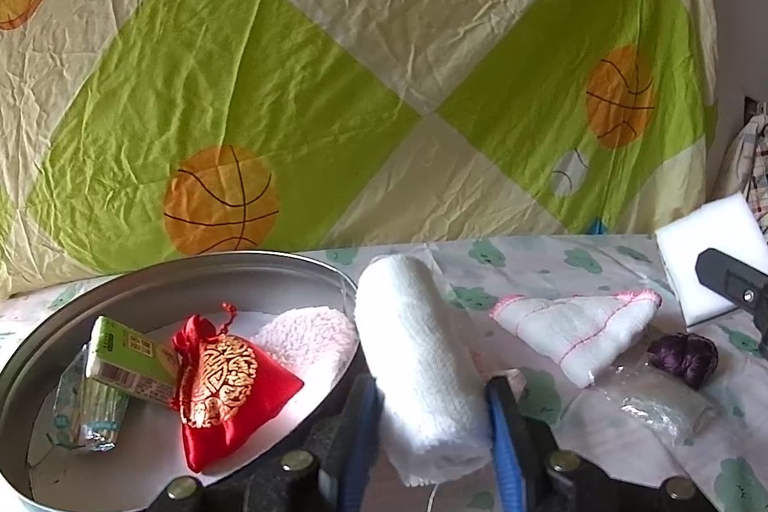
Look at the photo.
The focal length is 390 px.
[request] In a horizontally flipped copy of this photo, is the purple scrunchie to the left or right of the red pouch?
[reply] Left
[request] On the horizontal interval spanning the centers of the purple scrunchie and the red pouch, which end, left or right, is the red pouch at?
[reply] Left
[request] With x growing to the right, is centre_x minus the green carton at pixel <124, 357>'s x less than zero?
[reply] No
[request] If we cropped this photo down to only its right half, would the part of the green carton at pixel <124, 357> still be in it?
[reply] No
